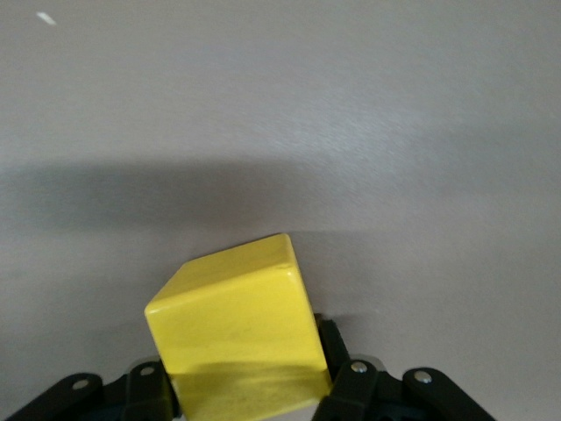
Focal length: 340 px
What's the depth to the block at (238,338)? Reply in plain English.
The depth of the block at (238,338) is 0.105 meters.
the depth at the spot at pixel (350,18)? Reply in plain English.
The distance between the lens and the spot at pixel (350,18) is 0.140 meters.
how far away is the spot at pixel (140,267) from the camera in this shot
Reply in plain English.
The spot at pixel (140,267) appears at a camera distance of 0.147 meters.
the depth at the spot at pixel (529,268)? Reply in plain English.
The estimated depth of the spot at pixel (529,268) from the camera is 0.160 meters.
